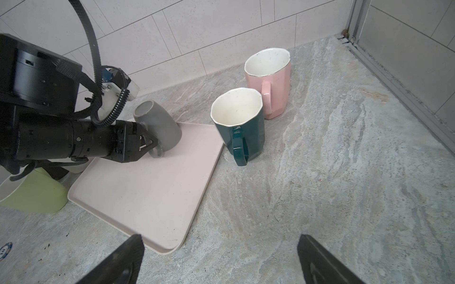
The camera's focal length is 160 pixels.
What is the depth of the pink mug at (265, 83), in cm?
30.9
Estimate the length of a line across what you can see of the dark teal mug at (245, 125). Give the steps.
Real size ≈ 11.9 cm
Edges: (228, 91), (260, 153)
Size in pixels = sqrt((260 - 228)^2 + (153 - 91)^2) = 70 px
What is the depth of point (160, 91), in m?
0.612
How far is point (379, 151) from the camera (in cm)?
25.9
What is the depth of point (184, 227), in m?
0.286
